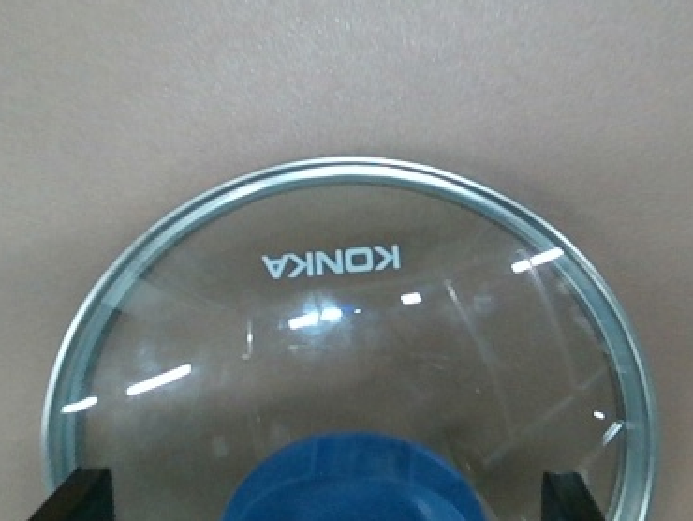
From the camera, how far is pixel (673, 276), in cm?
19.5
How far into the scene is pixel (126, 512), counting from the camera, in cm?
20.7
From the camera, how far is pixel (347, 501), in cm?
16.6
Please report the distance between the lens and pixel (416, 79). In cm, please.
18.7
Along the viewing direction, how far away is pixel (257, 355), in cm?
19.9
